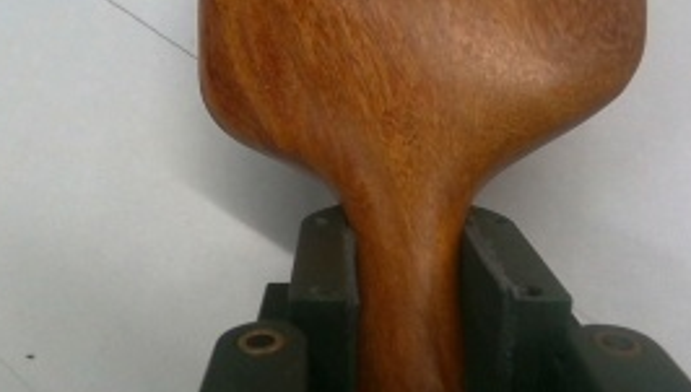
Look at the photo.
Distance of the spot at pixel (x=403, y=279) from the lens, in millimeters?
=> Roughly 84 mm from the viewpoint.
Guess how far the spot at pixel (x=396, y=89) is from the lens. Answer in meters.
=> It's roughly 0.083 m from the lens.
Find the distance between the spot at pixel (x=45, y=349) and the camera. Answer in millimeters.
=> Its depth is about 139 mm.
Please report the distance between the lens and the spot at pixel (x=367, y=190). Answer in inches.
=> It's about 3.4 in away.
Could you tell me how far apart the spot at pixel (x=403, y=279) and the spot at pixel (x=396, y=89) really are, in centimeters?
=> Close to 2.8 cm.
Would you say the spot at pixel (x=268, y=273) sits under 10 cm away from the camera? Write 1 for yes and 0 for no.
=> 0
